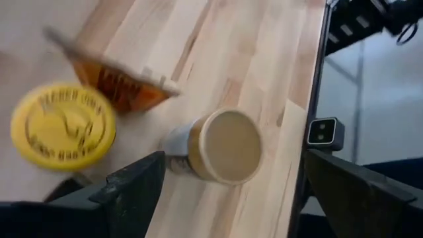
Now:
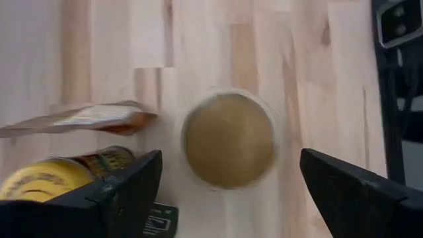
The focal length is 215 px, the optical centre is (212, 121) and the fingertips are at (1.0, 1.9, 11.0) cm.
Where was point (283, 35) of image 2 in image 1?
[256, 103]
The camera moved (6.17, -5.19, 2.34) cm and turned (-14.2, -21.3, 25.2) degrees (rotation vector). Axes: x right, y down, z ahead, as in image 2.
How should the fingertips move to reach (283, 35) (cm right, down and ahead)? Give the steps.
Same point in image 1: (256, 103)
Lens distortion: small
With the camera's turn undone = (256, 103) rotated by (14.2, 21.3, -25.2) degrees = (326, -1)
Parallax in x = 326 - 283 = 43 px
Pixels from centre = 326 - 212 = 114 px
Depth = (focal length * move right - pixels from centre * move ahead) / parallax = (215 * 6.17 - 114 * 2.34) / 43 = (1326.55 - 266.76) / 43 = 1059.79 / 43 = 24.6 cm
Right of the camera = (x - centre x) * depth / focal length = (283 - 212) * 24.6 / 215 = 8.1 cm
Down from the camera = (y - centre y) * depth / focal length = (35 - 121) * 24.6 / 215 = -9.8 cm
Offset = (right, down, depth) - fingertips = (8.1, -9.8, 24.6) - (1.0, 1.9, 11.0) = (7.1, -11.7, 13.6) cm
Between the fingers? no
